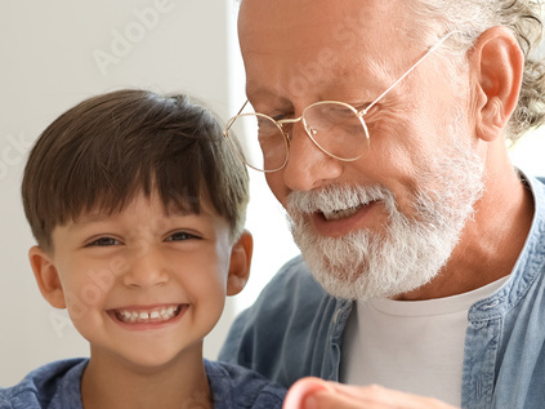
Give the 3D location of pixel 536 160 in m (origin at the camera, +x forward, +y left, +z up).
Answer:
(2.79, -0.60, 0.10)

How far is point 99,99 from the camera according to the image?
5.74 feet

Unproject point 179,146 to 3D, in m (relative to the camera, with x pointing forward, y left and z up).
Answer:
(1.63, 0.12, 0.08)

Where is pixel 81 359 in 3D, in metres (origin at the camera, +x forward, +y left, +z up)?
(1.77, 0.28, -0.23)

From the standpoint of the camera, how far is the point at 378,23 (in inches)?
63.4

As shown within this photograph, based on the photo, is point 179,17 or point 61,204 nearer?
point 61,204

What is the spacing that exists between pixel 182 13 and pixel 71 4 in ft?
1.23

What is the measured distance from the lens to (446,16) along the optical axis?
1686 mm

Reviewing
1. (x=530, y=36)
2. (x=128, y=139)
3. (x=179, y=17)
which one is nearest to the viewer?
(x=128, y=139)

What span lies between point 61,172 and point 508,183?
65cm

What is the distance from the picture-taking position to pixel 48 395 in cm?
169

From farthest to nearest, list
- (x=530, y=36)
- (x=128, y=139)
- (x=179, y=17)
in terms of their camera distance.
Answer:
(x=179, y=17) > (x=530, y=36) > (x=128, y=139)

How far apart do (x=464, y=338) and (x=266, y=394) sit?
29 centimetres

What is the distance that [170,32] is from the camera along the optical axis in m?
2.93

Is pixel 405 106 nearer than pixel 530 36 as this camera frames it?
Yes

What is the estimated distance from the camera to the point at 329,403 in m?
1.02

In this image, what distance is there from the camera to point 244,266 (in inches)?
67.6

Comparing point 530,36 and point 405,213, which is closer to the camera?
point 405,213

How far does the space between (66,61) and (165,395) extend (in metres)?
1.65

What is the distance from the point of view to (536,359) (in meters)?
1.60

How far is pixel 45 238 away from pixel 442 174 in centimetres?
55

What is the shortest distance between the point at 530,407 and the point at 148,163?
1.95 feet

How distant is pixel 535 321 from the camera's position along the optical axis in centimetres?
161
